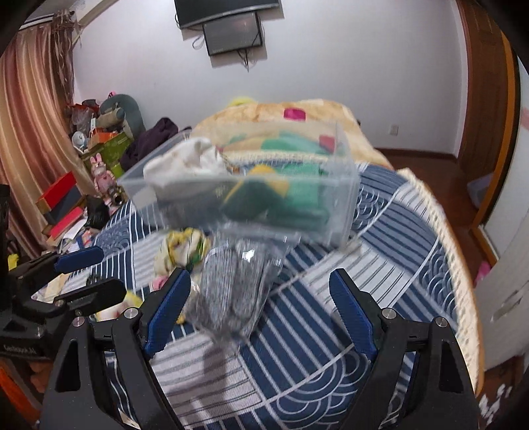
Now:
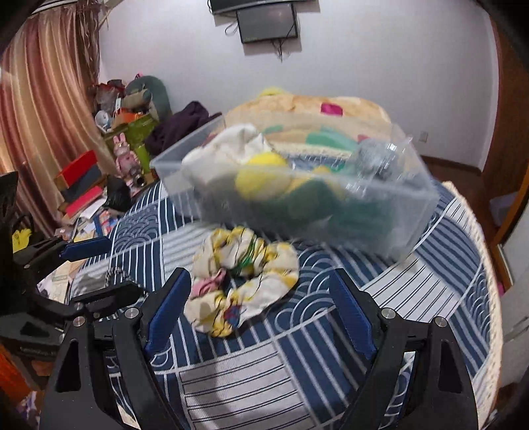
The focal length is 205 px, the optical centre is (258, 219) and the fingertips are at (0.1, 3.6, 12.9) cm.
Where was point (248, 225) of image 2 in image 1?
[203, 228]
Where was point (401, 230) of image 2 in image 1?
[338, 217]
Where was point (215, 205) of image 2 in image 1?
[177, 213]
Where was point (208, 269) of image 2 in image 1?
[165, 266]
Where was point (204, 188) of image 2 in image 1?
[165, 199]
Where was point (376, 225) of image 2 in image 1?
[315, 215]
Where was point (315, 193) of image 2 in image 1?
[257, 193]
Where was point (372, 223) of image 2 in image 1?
[311, 214]
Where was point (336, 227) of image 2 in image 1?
[278, 222]
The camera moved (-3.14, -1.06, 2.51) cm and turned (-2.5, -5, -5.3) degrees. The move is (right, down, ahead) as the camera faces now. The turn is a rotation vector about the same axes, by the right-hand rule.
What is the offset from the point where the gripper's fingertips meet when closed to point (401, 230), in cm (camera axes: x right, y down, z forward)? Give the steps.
Match in image 1: (338, 217)
Lens distortion: too large to triangulate
Depth ≈ 12.1 cm
Right of the camera ≈ 10.3 cm
Down from the camera ≈ 0.8 cm
From the fingertips = (right, down, depth) - fingertips = (10.3, 0.8, 12.1) - (0.1, 3.6, 12.9) = (10.2, -2.8, -0.8) cm
Between the fingers? no
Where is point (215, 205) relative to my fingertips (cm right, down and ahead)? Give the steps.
Match in image 1: (177, 213)
Lens distortion: too large to triangulate
Depth ≈ 18.7 cm
Right of the camera = (x - centre x) × depth / focal length = (215 - 258) × 18.7 / 205 = -3.9 cm
Down from the camera = (y - centre y) × depth / focal length = (205 - 219) × 18.7 / 205 = -1.3 cm
From the fingertips = (right, down, depth) - fingertips = (-3.9, -1.3, 18.7) - (0.1, 3.6, 12.9) = (-4.0, -4.9, 5.8) cm
Between the fingers? no
